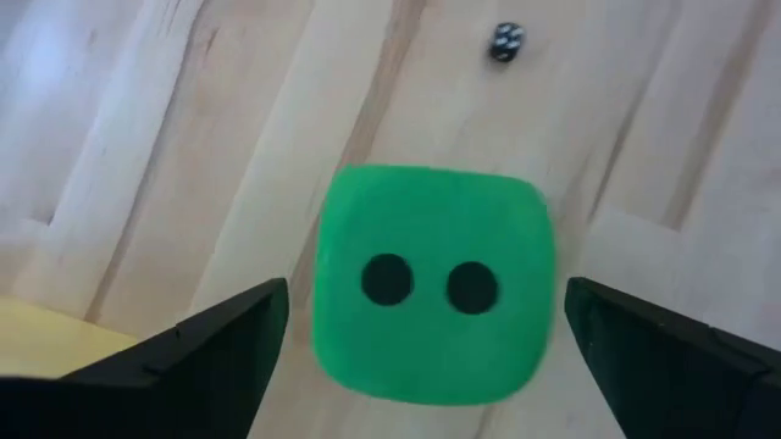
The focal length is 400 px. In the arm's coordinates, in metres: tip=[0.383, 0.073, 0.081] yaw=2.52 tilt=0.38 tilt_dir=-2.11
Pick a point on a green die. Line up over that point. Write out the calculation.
Green die: pixel (435, 266)
Going straight down, the gripper lands at: (428, 284)
Offset right in the image ≈ 0.002 m
Offset up in the image ≈ 0.006 m
Image right, in the arm's axes = (cos(yaw), sin(yaw)) = (cos(2.52), sin(2.52)) = (-0.813, 0.582)
Image up, in the arm's axes = (-sin(yaw), cos(yaw)) = (-0.582, -0.813)
Move = offset right × image right + offset up × image up = 0.002 × (-0.813, 0.582) + 0.006 × (-0.582, -0.813) = (-0.005, -0.004) m
Target = tip + move = (0.383, 0.073) + (-0.005, -0.004) = (0.378, 0.069) m
Length of the move = √((-0.005)² + (-0.004)²) = 0.006 m
Lined up before the move (within 0.02 m)? 0.006 < 0.02, so yes
